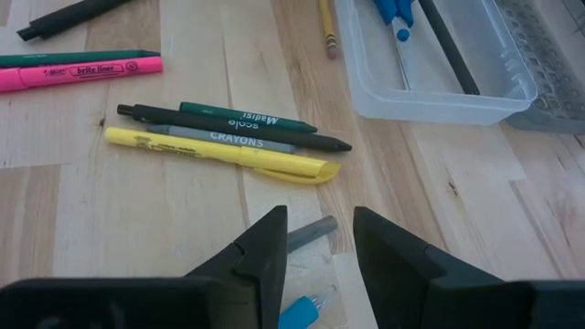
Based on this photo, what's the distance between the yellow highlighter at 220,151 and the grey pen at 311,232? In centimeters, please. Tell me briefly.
Approximately 7.1 centimetres.
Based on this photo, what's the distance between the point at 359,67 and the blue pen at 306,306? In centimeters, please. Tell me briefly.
Approximately 14.7 centimetres.
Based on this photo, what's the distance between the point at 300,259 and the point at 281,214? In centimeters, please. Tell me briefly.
Approximately 7.8 centimetres.
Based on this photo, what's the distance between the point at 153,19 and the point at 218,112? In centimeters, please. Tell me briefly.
Approximately 9.6 centimetres.
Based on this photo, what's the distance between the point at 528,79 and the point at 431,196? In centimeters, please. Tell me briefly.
Approximately 11.5 centimetres.
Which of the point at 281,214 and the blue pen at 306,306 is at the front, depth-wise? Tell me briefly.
the point at 281,214
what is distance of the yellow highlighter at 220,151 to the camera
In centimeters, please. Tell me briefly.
17.4 centimetres from the camera.
